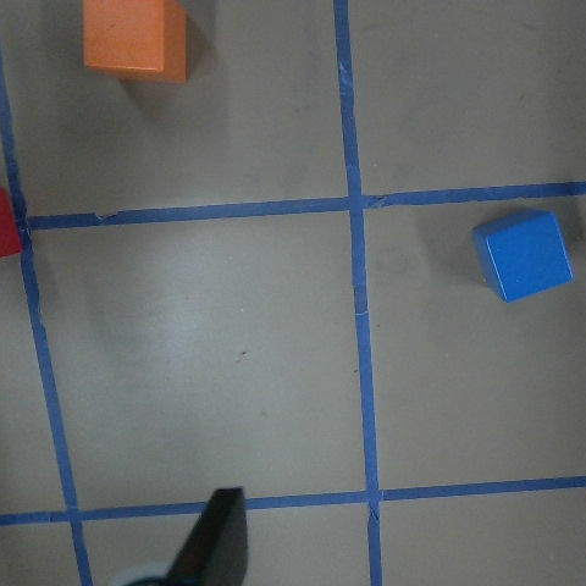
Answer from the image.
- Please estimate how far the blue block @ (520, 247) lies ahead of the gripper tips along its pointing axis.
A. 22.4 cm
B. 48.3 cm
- A
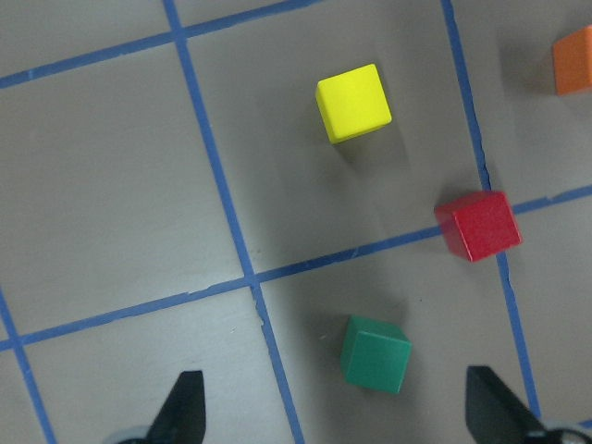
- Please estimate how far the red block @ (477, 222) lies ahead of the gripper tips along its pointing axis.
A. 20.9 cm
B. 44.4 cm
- A
